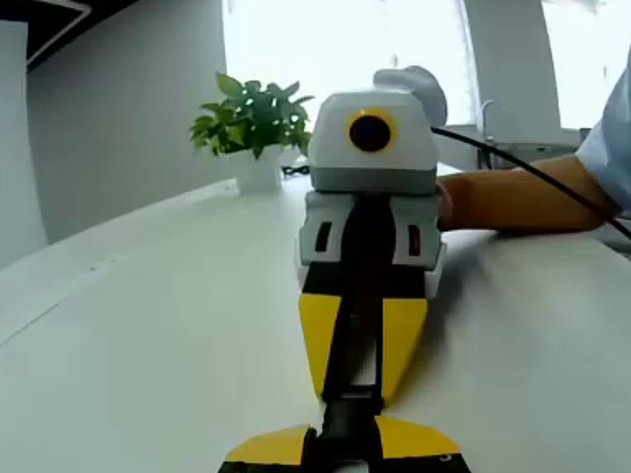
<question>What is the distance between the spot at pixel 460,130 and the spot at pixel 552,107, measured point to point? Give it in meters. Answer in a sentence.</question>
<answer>The straight-line distance between the spot at pixel 460,130 and the spot at pixel 552,107 is 0.8 metres.</answer>
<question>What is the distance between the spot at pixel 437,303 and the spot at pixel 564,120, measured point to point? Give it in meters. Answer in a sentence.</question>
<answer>The straight-line distance between the spot at pixel 437,303 and the spot at pixel 564,120 is 2.7 metres.</answer>
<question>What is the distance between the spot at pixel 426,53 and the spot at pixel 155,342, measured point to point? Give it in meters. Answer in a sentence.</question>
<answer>The straight-line distance between the spot at pixel 426,53 and the spot at pixel 155,342 is 2.6 metres.</answer>
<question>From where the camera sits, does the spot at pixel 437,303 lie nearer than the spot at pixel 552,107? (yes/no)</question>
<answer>Yes</answer>
